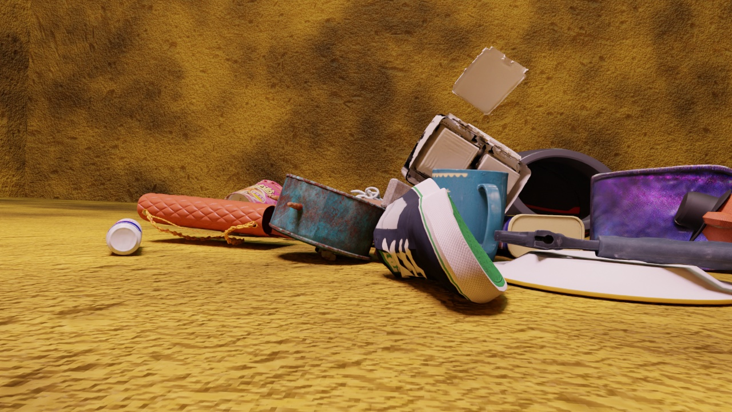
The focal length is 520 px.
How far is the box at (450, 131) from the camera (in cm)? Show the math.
Endpoints: (494, 47), (411, 183)
Physical span ≈ 20.8 cm
Apparent span = sqrt((494 - 411)^2 + (183 - 47)^2) = 159 px
Distance = focal length * physical span / apparent span = 520 * 20.8 / 159 = 68.0 cm
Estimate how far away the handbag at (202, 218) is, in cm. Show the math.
Endpoints: (137, 201), (285, 238)
Physical span ≈ 19.9 cm
Apparent span = sqrt((285 - 137)^2 + (238 - 201)^2) = 153 px
Distance = focal length * physical span / apparent span = 520 * 19.9 / 153 = 67.6 cm
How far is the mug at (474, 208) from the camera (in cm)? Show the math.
Endpoints: (492, 170), (492, 260)
Physical span ≈ 9.9 cm
Apparent span = 260 - 170 = 90 px
Distance = focal length * physical span / apparent span = 520 * 9.9 / 90 = 57.2 cm
